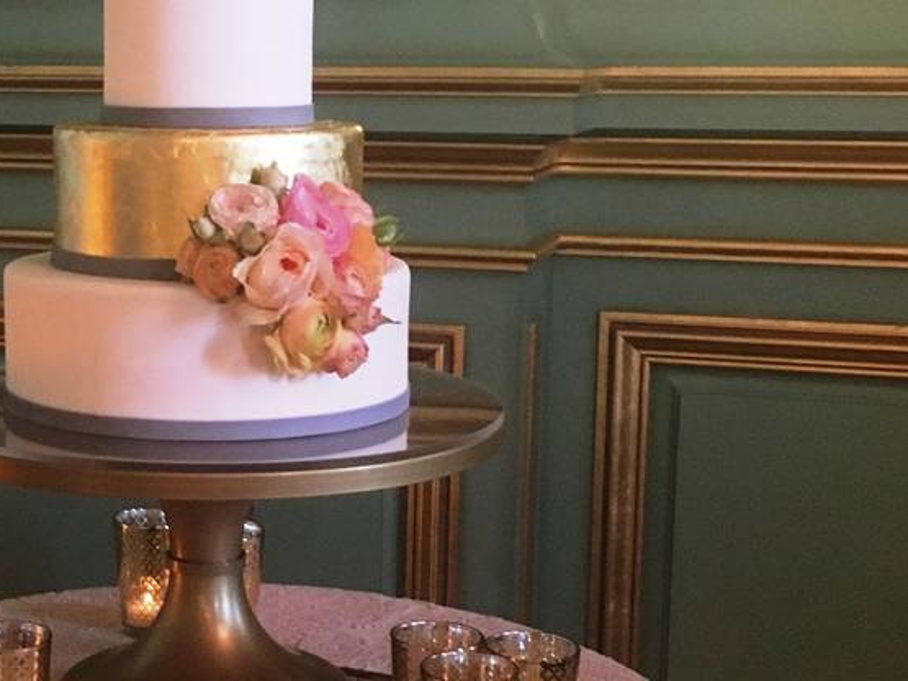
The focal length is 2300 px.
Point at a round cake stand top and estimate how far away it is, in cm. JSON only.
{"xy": [205, 465], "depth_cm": 160.6}
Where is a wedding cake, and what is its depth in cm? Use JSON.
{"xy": [206, 210], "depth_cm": 165.7}
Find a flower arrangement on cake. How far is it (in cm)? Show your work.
Pixel: (295, 266)
Edges: (211, 195), (372, 331)
Span in the image = sqrt((372 - 211)^2 + (331 - 195)^2) = 211 px
Real span ≈ 15.0 cm
Distance from the camera = focal length * real span / span in the image = 2300 * 15.0 / 211 = 163.5 cm
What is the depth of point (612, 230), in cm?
226.1
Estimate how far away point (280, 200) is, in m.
1.66
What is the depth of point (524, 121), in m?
2.14
